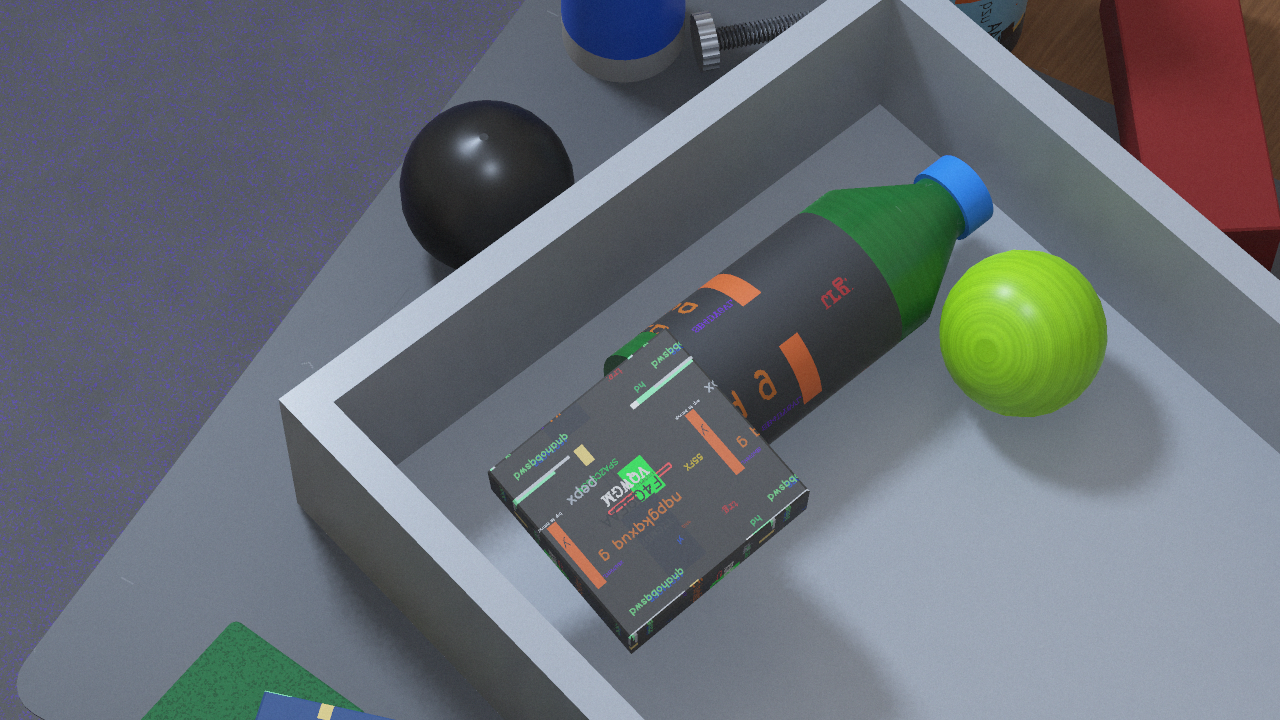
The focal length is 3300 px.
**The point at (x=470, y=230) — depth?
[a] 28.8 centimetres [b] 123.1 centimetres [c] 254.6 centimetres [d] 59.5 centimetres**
b

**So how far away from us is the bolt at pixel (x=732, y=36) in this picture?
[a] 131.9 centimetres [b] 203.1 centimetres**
a

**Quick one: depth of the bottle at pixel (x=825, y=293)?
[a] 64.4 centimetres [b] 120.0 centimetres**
b

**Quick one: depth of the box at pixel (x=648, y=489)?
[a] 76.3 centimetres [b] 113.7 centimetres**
b

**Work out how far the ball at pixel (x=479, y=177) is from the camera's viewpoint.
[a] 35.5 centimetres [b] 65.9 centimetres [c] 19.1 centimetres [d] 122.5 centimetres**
d

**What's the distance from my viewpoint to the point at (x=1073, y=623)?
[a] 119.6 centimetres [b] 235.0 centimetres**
a

